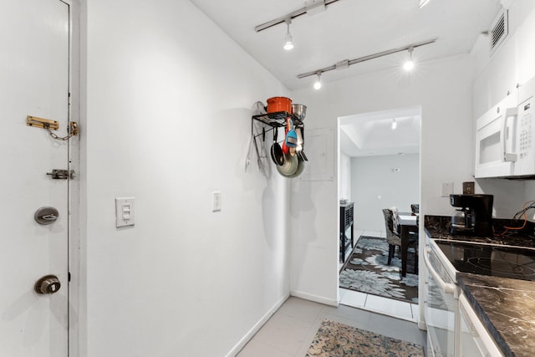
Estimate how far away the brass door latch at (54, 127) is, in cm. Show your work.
Edges: (26, 125), (78, 132)
Real span: about 20.1 cm
Span in the image = sqrt((78 - 26)^2 + (132 - 125)^2) = 52 px
Focal length: about 230 px
Distance = focal length * real span / span in the image = 230 * 20.1 / 52 = 88.9 cm
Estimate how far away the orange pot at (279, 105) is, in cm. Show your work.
Edges: (266, 104), (291, 104)
Real span: about 21.3 cm
Span in the image = 291 - 266 = 25 px
Distance = focal length * real span / span in the image = 230 * 21.3 / 25 = 196.0 cm
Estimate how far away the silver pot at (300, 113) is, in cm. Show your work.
Edges: (300, 103), (300, 120)
Real span: about 15.4 cm
Span in the image = 120 - 103 = 17 px
Distance = focal length * real span / span in the image = 230 * 15.4 / 17 = 208.4 cm
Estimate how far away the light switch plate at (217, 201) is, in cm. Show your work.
Edges: (216, 191), (216, 212)
Real span: about 14.7 cm
Span in the image = 212 - 191 = 21 px
Distance = focal length * real span / span in the image = 230 * 14.7 / 21 = 161.0 cm
